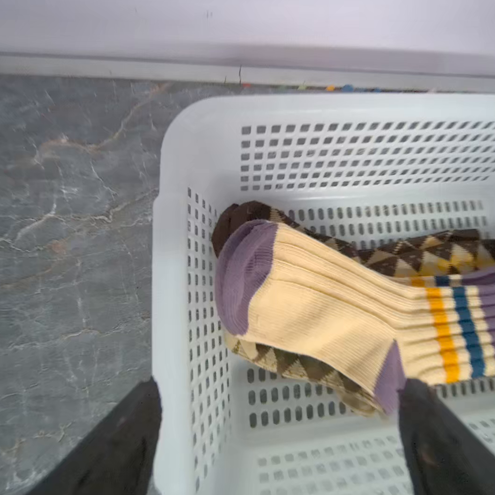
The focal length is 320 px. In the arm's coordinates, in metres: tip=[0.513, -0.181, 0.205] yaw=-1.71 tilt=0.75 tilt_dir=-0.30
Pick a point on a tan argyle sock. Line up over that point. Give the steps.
Tan argyle sock: pixel (287, 362)
Where the gripper would land: (244, 349)
Error right in the image ≈ 0.037 m
Error up in the image ≈ -0.012 m
Image right, in the arm's axes = (cos(yaw), sin(yaw)) = (cos(-1.71), sin(-1.71)) = (-0.139, -0.990)
Image up, in the arm's axes = (-sin(yaw), cos(yaw)) = (0.990, -0.139)
Move = error right * image right + error up * image up = 0.037 * (-0.139, -0.990) + (-0.012) * (0.990, -0.139) = (-0.017, -0.035) m
Goal = tip + move = (0.513, -0.181) + (-0.017, -0.035) = (0.496, -0.216) m
Length of the move = sqrt((-0.017)^2 + (-0.035)^2) = 0.039 m
Lined up before the move (within 0.02 m)? 0.039 >= 0.02, so no
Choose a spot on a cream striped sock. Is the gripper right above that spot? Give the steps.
Cream striped sock: pixel (331, 303)
Where the gripper would land: (244, 349)
Error right in the image ≈ 0.062 m
Error up in the image ≈ 0.030 m
Image right, in the arm's axes = (cos(yaw), sin(yaw)) = (cos(-1.71), sin(-1.71)) = (-0.139, -0.990)
Image up, in the arm's axes = (-sin(yaw), cos(yaw)) = (0.990, -0.139)
Move = error right * image right + error up * image up = 0.062 * (-0.139, -0.990) + 0.030 * (0.990, -0.139) = (0.021, -0.066) m
Goal = tip + move = (0.513, -0.181) + (0.021, -0.066) = (0.534, -0.247) m
Length of the move = sqrt(0.021^2 + (-0.066)^2) = 0.069 m
Lined up (within 0.02 m)? 0.069 >= 0.02, so no
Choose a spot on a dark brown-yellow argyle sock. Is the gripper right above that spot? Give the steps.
Dark brown-yellow argyle sock: pixel (428, 256)
Where the gripper would land: (244, 349)
Error right in the image ≈ 0.169 m
Error up in the image ≈ 0.070 m
Image right, in the arm's axes = (cos(yaw), sin(yaw)) = (cos(-1.71), sin(-1.71)) = (-0.139, -0.990)
Image up, in the arm's axes = (-sin(yaw), cos(yaw)) = (0.990, -0.139)
Move = error right * image right + error up * image up = 0.169 * (-0.139, -0.990) + 0.070 * (0.990, -0.139) = (0.046, -0.177) m
Goal = tip + move = (0.513, -0.181) + (0.046, -0.177) = (0.559, -0.358) m
Length of the move = sqrt(0.046^2 + (-0.177)^2) = 0.183 m
Lined up (within 0.02 m)? 0.183 >= 0.02, so no
